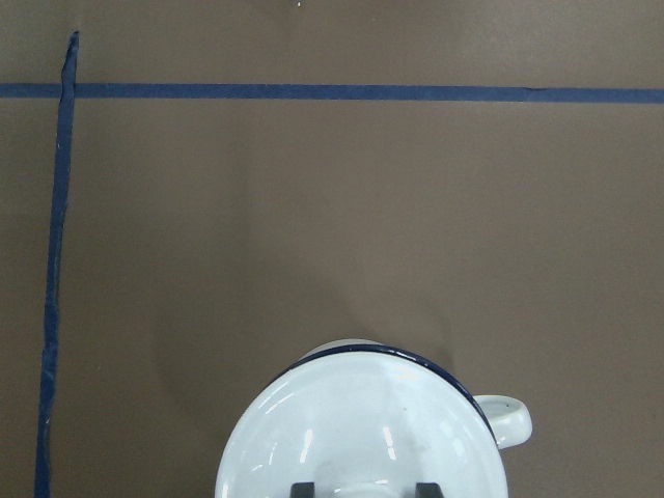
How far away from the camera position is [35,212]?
0.304 meters

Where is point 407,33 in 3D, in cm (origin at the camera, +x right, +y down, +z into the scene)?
(4.9, -14.2, 31.4)

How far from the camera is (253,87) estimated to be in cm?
31.1

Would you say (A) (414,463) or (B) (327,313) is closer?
(A) (414,463)

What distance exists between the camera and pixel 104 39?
1.026 ft

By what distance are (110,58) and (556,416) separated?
361 millimetres

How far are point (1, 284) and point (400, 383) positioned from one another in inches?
10.34

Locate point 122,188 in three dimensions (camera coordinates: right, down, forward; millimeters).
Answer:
(-133, -40, 305)

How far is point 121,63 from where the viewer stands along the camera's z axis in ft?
1.022

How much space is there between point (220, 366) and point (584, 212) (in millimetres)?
248

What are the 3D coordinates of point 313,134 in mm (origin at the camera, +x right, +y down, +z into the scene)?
(-12, -75, 309)

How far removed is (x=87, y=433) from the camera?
0.961 feet

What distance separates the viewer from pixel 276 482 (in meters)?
0.180

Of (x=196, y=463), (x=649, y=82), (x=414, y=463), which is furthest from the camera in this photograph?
(x=649, y=82)

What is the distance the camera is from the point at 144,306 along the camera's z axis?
0.982 ft

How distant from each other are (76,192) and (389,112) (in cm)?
20.6

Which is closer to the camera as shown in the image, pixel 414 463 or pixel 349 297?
pixel 414 463

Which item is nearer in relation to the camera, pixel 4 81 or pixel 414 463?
pixel 414 463

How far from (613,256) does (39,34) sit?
396 mm

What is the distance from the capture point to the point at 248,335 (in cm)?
29.8

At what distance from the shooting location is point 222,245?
303mm

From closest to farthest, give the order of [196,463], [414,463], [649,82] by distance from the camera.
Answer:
[414,463], [196,463], [649,82]

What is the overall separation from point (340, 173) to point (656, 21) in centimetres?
23.3
